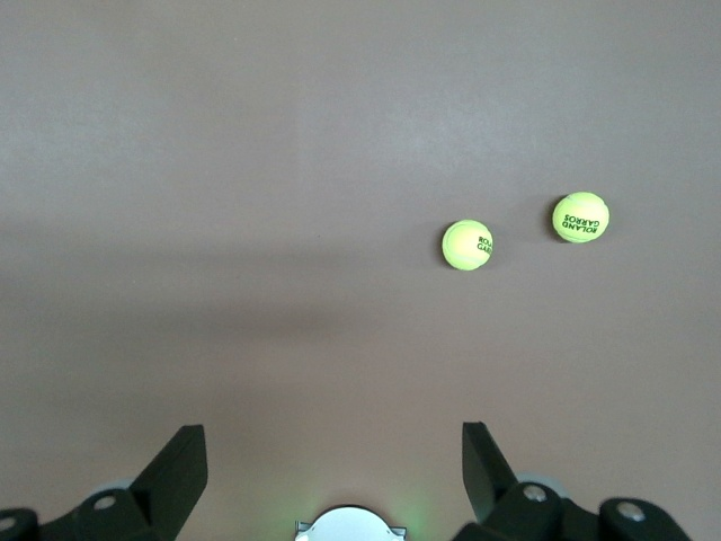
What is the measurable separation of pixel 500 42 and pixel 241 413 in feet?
2.180

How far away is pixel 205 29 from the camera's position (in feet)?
1.917

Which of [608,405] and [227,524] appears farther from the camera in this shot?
[227,524]

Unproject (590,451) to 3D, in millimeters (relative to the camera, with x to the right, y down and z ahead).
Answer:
(366, 288, 694)

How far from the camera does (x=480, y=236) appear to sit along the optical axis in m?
0.574

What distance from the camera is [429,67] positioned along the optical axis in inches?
23.07

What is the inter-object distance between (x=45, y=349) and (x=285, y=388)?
385 millimetres

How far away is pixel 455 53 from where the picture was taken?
58.1cm

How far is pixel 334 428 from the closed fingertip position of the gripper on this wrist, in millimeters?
568

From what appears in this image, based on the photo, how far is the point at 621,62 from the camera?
22.74 inches

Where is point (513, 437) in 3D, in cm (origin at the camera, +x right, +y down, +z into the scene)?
(24.0, 26.5, 69.3)

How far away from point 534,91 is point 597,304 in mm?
321

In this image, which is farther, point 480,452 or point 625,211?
point 625,211

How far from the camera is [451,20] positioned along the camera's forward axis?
573 millimetres

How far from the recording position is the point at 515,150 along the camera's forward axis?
0.606 metres

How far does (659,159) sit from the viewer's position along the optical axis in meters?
0.602

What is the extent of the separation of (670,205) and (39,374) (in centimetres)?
99.3

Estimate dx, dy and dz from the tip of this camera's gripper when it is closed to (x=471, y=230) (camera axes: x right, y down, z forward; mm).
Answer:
(154, -115, 412)

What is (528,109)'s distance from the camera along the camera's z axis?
23.39 inches

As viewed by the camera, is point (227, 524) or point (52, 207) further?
point (227, 524)

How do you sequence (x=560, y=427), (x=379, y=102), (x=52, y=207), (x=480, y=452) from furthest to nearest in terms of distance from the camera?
(x=560, y=427) > (x=52, y=207) > (x=379, y=102) > (x=480, y=452)

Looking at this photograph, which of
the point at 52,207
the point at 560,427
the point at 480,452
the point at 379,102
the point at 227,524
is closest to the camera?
the point at 480,452

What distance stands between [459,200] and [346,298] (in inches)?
8.56

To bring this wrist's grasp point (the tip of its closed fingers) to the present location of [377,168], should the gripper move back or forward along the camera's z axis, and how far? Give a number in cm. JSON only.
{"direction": "forward", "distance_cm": 45.2}

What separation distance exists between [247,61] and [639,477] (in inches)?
34.43

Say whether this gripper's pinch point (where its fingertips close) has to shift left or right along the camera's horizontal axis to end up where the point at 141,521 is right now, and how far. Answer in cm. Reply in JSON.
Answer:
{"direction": "left", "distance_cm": 3.8}

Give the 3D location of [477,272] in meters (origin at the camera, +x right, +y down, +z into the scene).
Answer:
(0.168, 0.000, 0.642)
